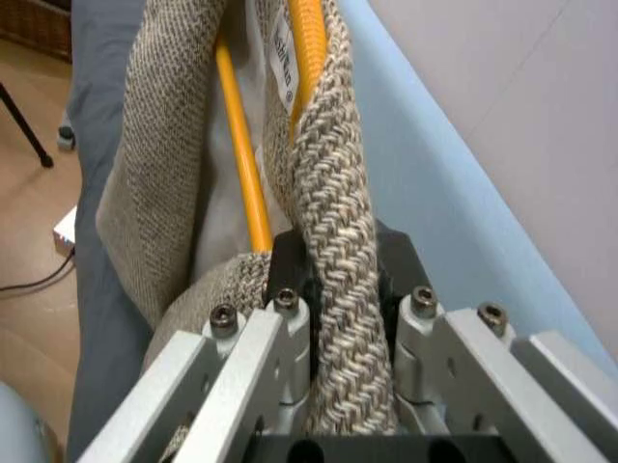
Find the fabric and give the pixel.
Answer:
[343,290]

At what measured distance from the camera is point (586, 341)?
0.50m
